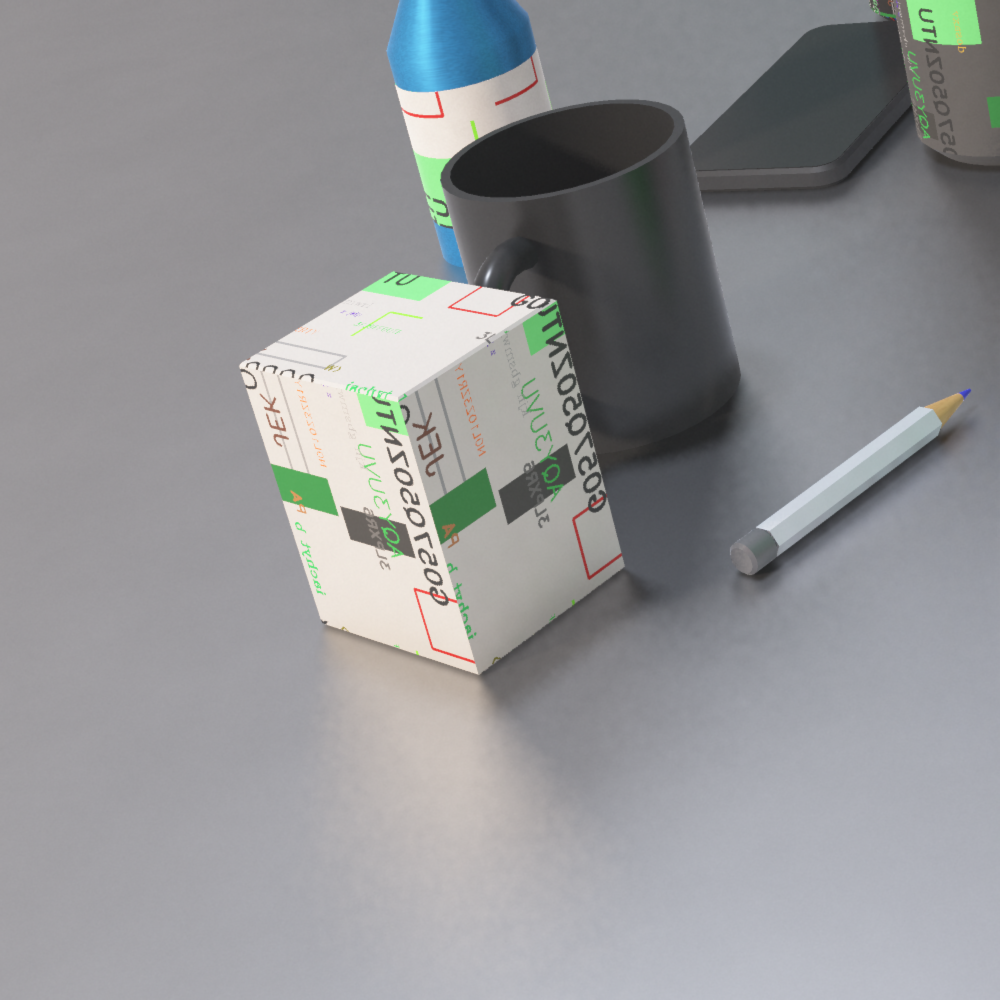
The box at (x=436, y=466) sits 63.9 cm from the camera.
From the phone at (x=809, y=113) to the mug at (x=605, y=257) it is 23.7 cm.
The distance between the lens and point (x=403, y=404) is 62.8 cm.
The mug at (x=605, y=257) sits 72.9 cm from the camera.
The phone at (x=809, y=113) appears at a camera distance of 93.9 cm.
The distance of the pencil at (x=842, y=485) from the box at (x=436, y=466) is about 11.8 cm.
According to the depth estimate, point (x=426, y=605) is 66.4 cm from the camera.
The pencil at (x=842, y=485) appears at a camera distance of 69.0 cm.
